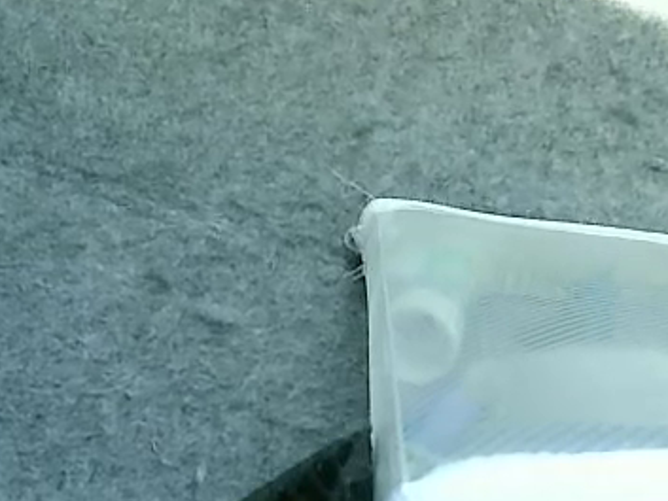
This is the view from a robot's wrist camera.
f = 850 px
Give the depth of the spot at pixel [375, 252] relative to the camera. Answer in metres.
Estimated at 0.272 metres.
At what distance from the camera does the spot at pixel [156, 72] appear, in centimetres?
The depth is 31.1 centimetres.
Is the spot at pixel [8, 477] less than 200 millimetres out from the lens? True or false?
false
